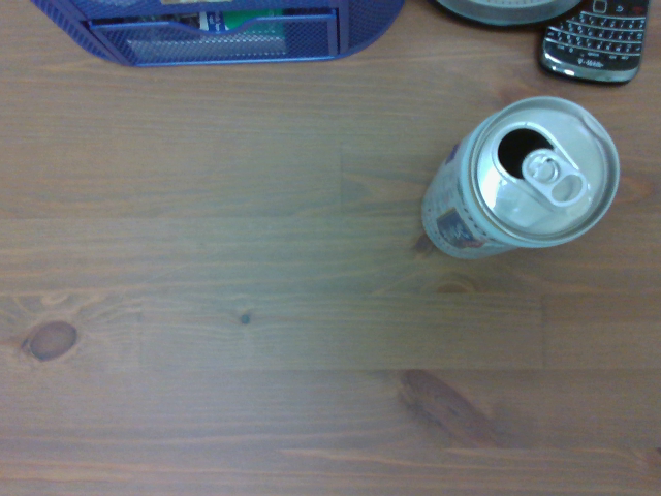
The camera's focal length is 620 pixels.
1. How much distance separates the camera from the can at (537,176)? A rough figure will do.
approx. 228 mm
2. Give me the depth of the black phone at (601,39). A rough figure will do.
approx. 368 mm
3. If I'm looking through this camera, how far away is pixel (332,36)? A rough figure will do.
approx. 355 mm
4. Give me the depth of pixel (297,204). A rough figure will do.
approx. 380 mm
5. What's the camera depth reading for pixel (398,184)? A rough figure will do.
approx. 380 mm
6. Looking at this photo, what's the depth of pixel (329,231)? A rough figure will do.
approx. 379 mm
7. How far is the black phone at (601,39) away from pixel (398,184)? A rough figure will do.
approx. 144 mm
8. I want to know how far pixel (233,29) is from the camera. A rough figure will do.
approx. 339 mm
